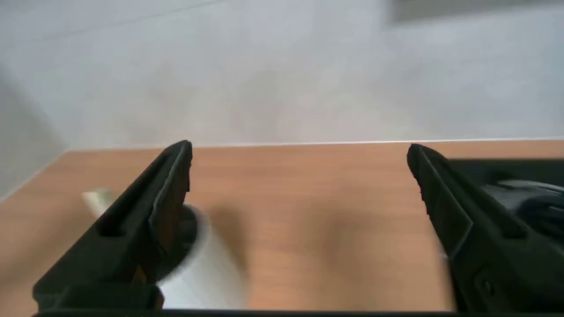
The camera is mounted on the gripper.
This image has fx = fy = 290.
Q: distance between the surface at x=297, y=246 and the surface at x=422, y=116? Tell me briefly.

My estimate is 40.5 cm.

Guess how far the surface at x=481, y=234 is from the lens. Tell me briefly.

Roughly 7.8 cm.

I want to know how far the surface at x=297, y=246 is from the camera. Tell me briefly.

The camera is 55.3 cm from the surface at x=297, y=246.

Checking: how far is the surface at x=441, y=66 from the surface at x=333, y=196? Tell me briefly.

approx 34.4 cm

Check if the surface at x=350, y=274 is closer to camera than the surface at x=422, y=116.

yes

